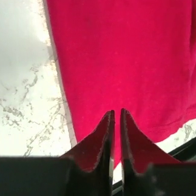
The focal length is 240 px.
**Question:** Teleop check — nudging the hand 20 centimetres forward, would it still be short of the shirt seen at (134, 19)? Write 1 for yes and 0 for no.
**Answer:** 0

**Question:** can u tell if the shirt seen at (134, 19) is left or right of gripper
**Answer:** right

